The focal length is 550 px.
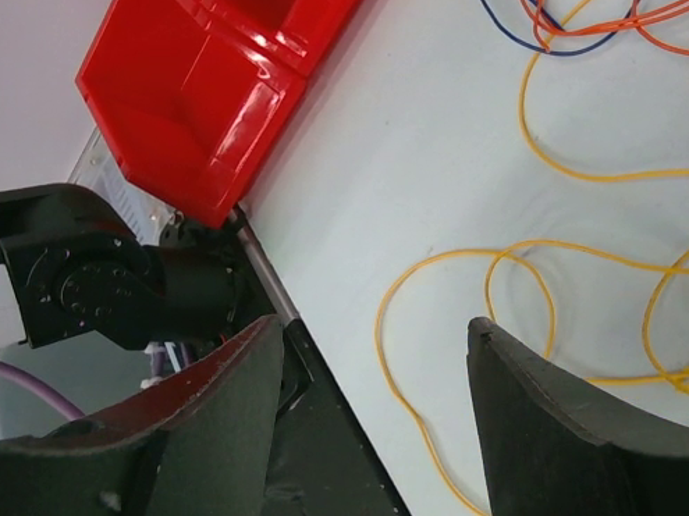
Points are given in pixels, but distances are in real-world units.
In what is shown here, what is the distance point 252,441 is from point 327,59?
0.998 feet

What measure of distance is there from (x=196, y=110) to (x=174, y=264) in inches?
6.91

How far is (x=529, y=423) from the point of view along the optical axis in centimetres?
8.7

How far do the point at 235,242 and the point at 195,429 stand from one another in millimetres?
318

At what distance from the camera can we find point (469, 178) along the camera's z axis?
0.914 ft

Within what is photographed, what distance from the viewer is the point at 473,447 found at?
0.26 m

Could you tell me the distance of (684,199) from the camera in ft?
0.69

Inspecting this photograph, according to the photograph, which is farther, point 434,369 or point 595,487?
point 434,369

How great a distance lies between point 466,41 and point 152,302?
22.9 centimetres

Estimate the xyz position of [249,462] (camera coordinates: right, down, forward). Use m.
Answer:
(-0.020, 0.043, 0.114)

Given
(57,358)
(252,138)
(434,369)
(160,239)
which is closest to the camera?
(434,369)

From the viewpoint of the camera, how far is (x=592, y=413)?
0.260 ft

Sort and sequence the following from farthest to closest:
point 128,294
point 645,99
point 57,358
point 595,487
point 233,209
point 57,358 → point 233,209 → point 128,294 → point 645,99 → point 595,487

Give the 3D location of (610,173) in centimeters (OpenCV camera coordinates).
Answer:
(11.6, -3.7, 23.0)

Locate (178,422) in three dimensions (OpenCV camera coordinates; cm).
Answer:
(-2.4, 2.4, 8.0)

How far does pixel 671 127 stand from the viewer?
216 mm

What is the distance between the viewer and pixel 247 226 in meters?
0.40

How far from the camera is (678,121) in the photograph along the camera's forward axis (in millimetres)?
215

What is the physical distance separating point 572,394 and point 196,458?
6.1 cm

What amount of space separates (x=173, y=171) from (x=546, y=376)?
344 millimetres

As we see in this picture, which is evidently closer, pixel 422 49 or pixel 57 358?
pixel 422 49

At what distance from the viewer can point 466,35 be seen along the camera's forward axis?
0.962ft
